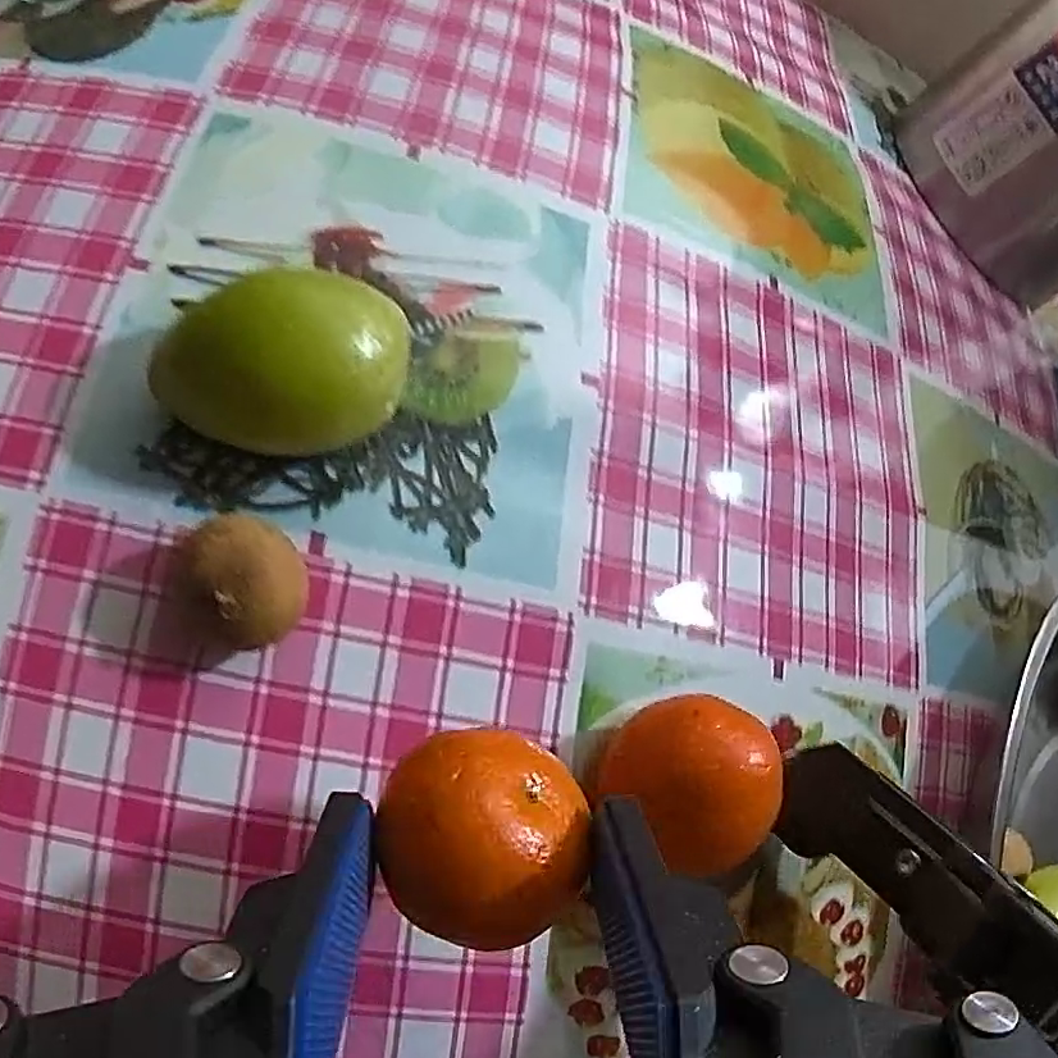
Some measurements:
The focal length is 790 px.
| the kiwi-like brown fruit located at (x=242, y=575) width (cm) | 2.2 |
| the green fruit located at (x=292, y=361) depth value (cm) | 13.9 |
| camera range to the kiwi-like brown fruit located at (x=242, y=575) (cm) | 13.7 |
